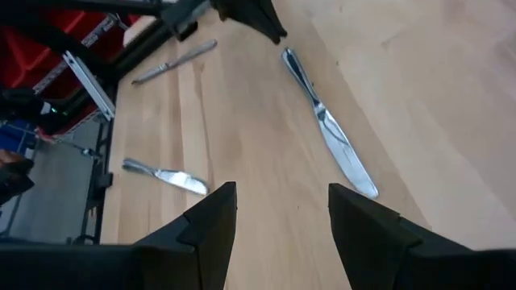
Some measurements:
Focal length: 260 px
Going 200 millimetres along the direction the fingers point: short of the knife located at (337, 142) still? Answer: no
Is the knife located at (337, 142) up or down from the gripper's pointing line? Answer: For pointing at the knife located at (337, 142), the required vertical shift in the gripper's own frame is down.
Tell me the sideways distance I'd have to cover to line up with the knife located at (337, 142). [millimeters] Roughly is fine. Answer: 63 millimetres right to line up with the knife located at (337, 142).
